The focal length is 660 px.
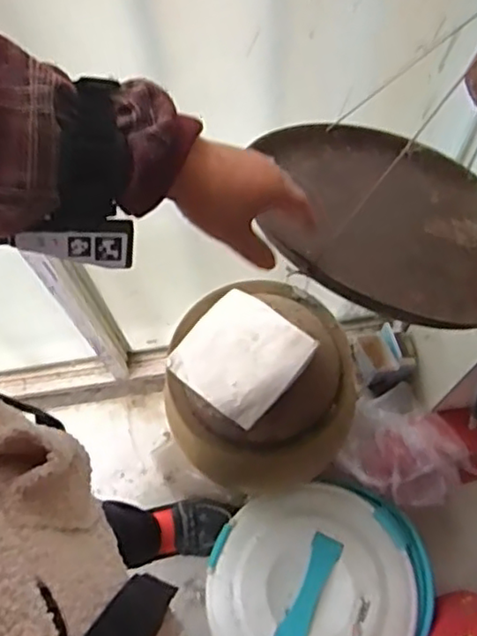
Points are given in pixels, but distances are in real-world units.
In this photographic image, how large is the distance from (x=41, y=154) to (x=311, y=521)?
2.988 feet

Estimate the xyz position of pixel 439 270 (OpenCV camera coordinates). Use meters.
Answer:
(0.182, -0.043, 0.593)

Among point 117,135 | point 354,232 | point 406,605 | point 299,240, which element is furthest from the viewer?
point 406,605

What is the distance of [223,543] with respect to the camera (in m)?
1.134

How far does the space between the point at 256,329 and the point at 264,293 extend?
13.6 centimetres

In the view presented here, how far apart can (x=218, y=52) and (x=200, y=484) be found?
0.862m

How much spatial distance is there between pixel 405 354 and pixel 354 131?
2.013ft

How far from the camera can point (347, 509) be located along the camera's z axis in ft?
3.623

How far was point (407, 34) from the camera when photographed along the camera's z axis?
0.588m

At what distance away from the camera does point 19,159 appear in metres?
0.321

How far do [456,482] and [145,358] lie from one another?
627mm

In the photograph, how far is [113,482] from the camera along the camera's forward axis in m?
1.263

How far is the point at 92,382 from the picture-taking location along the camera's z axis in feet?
4.331

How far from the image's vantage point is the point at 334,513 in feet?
3.631

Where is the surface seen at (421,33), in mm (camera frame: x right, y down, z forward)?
(171, -265, 588)

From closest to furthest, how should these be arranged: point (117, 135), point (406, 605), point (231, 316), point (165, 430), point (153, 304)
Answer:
point (117, 135) → point (231, 316) → point (406, 605) → point (153, 304) → point (165, 430)

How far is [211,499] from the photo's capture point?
3.953 ft

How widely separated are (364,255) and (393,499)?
0.675 metres

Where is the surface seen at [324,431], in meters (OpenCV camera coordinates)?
(0.120, 0.155, 0.929)

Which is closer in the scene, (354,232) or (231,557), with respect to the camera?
(354,232)

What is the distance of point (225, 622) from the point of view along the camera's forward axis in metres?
1.094

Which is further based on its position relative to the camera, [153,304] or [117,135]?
[153,304]

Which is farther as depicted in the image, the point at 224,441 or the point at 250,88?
the point at 224,441
